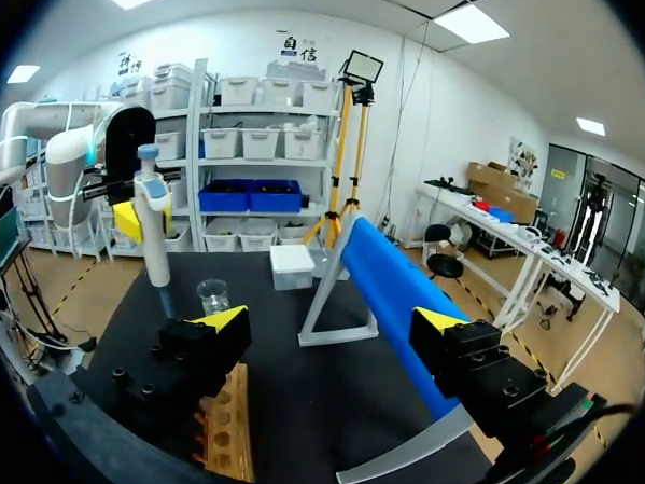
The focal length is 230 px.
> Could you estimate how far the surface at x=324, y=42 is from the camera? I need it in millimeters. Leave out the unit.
1674
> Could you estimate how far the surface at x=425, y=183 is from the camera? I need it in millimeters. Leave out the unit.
2173
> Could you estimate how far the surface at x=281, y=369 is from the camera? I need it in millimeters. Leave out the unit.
361
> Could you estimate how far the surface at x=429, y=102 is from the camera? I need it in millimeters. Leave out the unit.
2168
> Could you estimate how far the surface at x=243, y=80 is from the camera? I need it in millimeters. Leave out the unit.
1306
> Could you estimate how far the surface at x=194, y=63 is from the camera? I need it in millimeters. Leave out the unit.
1471
